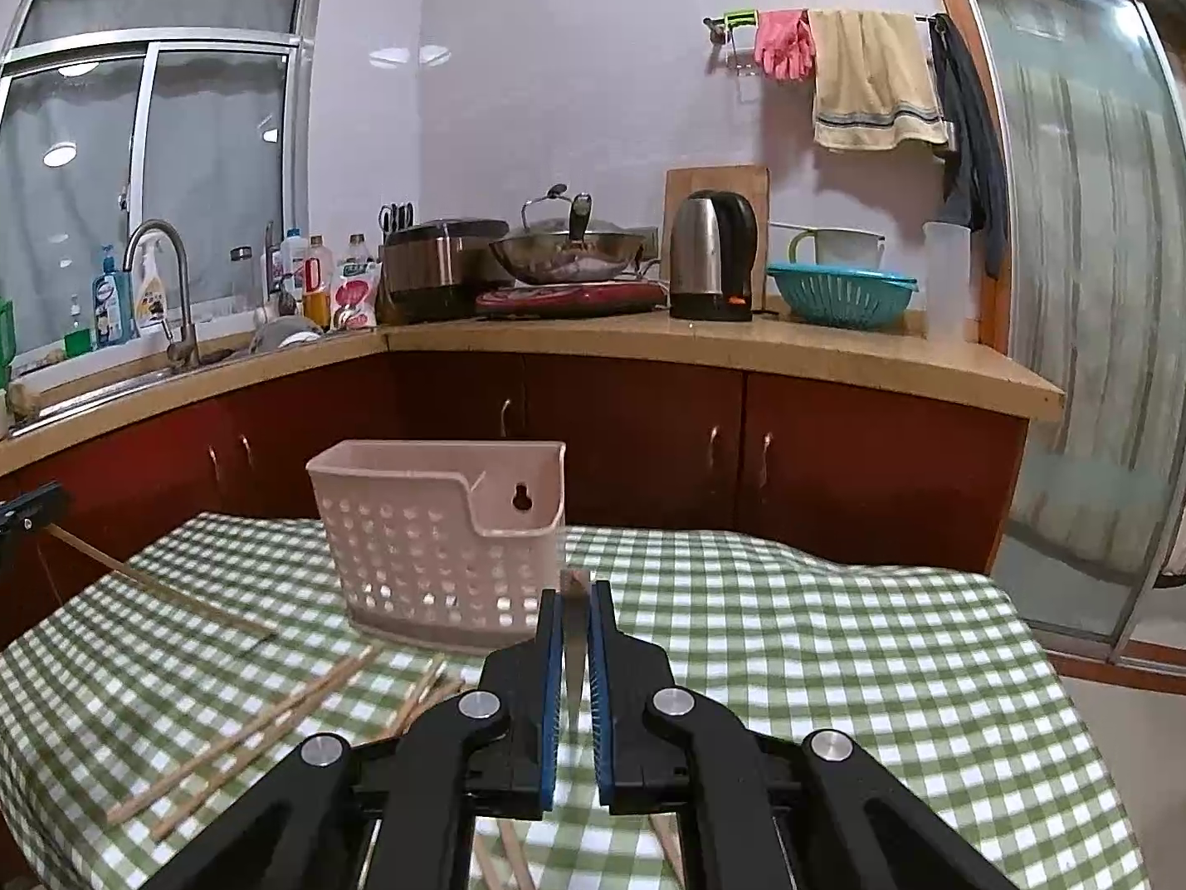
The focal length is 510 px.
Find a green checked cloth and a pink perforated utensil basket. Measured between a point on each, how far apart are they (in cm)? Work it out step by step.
Green checked cloth: pixel (921, 662), depth ~ 30.7 cm
Pink perforated utensil basket: pixel (446, 539), depth ~ 33.0 cm
Offset across the image ~ 36.8 cm
Depth offset = 33.0 - 30.7 = 2.3 cm
Straight-line distance = sqrt(offset across the image**2 + depth offset**2) = sqrt(36.8**2 + 2.3**2) = 36.9 cm
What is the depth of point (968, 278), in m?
0.620
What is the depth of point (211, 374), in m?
0.675
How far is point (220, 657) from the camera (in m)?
0.338
